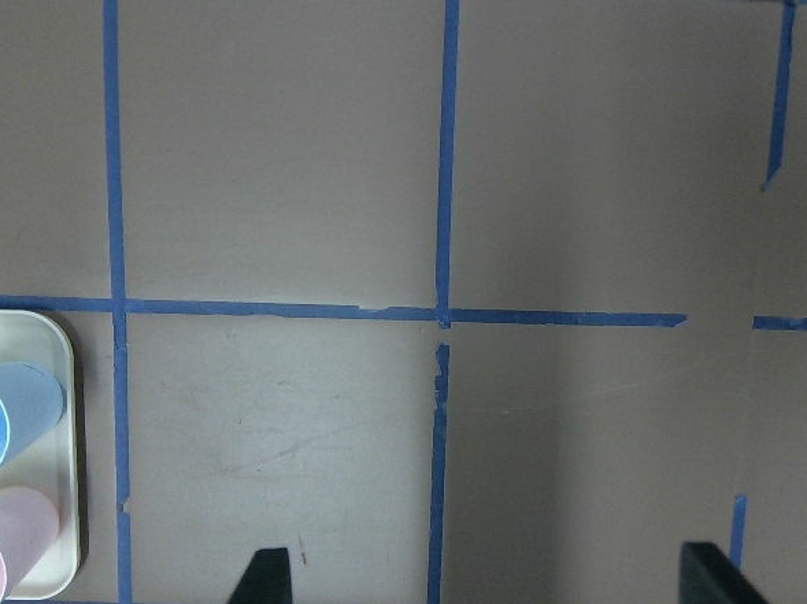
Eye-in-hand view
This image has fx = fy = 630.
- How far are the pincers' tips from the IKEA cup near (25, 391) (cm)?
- 38.1 centimeters
